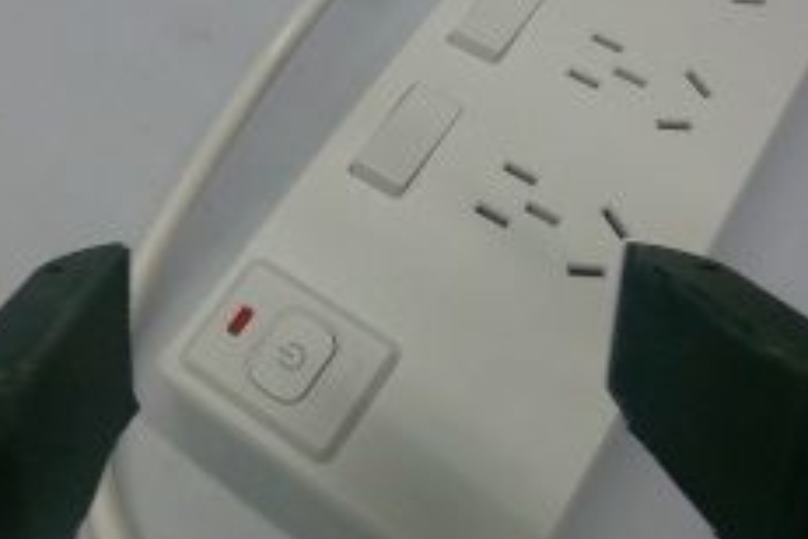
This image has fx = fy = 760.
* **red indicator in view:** 1
